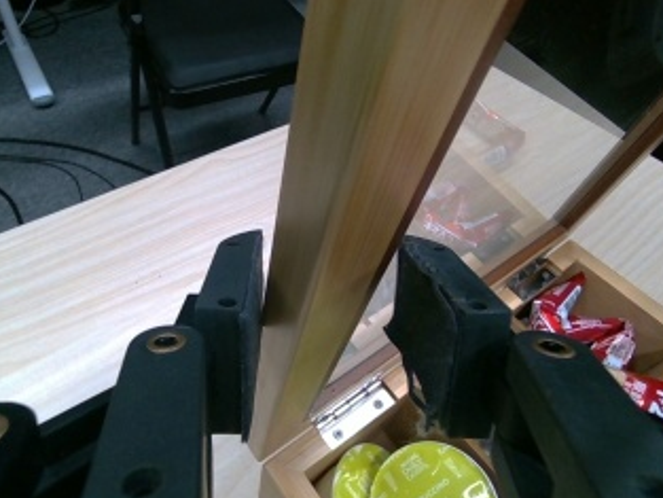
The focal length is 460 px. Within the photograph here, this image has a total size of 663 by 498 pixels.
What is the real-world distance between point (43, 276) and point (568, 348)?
0.336m

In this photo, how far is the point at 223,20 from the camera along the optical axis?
1.012 meters

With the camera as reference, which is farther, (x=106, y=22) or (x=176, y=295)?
(x=106, y=22)

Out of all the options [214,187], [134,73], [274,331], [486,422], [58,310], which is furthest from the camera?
[134,73]

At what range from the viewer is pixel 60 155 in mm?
1280

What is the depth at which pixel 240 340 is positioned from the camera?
7.5 cm

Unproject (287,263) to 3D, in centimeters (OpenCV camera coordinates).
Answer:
(-0.9, 0.3, 9.0)

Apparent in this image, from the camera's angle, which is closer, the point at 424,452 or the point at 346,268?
the point at 346,268

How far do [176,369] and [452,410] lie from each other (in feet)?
0.159

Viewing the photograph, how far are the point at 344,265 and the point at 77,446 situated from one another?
52 millimetres

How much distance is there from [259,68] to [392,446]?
0.865 metres

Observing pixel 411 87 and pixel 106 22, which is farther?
pixel 106 22

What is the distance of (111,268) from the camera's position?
1.052ft

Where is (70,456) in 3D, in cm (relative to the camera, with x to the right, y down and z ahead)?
(-3.6, 2.9, 6.0)

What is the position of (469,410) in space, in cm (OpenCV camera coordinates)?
(2.4, 2.8, 8.3)

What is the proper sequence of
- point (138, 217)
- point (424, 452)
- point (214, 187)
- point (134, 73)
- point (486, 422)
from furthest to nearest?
point (134, 73), point (214, 187), point (138, 217), point (424, 452), point (486, 422)

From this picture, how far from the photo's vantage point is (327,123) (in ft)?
0.220

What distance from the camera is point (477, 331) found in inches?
3.08

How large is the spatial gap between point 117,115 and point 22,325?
1.336m

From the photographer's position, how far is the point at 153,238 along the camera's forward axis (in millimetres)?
343

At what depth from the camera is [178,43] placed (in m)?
0.927

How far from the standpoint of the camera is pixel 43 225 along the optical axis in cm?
33.5

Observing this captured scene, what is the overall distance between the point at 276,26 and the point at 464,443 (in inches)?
40.24
